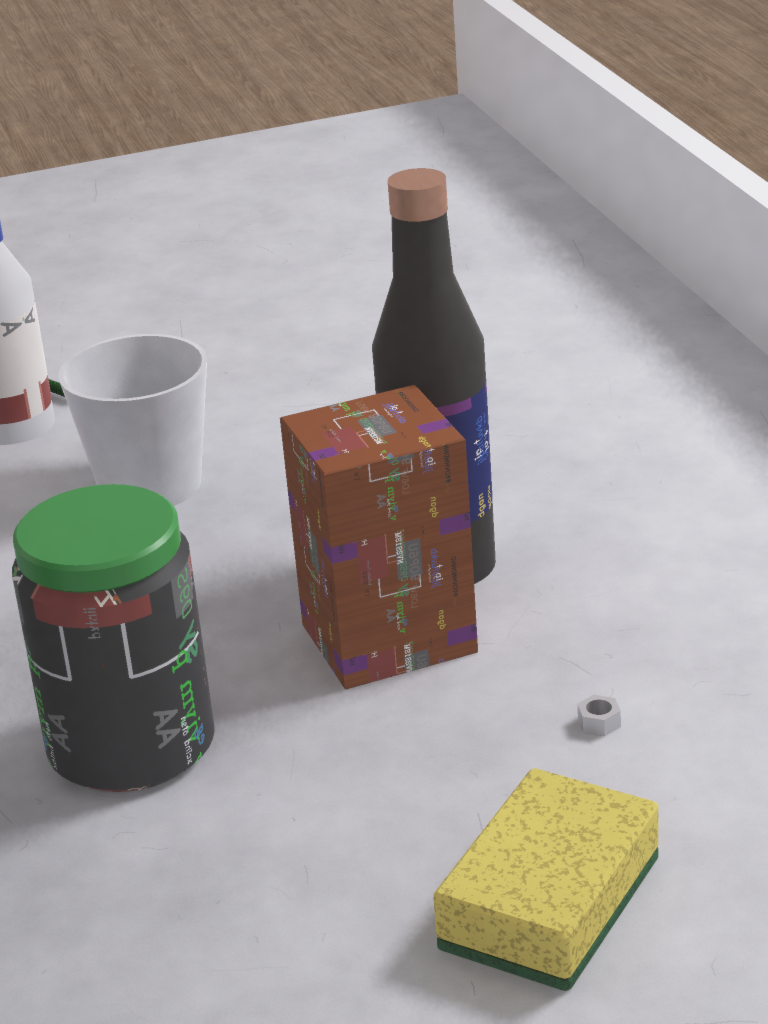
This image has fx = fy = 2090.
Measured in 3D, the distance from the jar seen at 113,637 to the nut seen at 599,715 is 0.24 metres.
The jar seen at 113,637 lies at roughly 0.97 metres from the camera.
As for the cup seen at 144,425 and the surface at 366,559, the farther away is the cup seen at 144,425.
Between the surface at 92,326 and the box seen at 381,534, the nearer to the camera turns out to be the box seen at 381,534.
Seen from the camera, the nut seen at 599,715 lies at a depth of 1.03 metres.
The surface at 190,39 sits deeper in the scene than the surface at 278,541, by 3.44 metres.
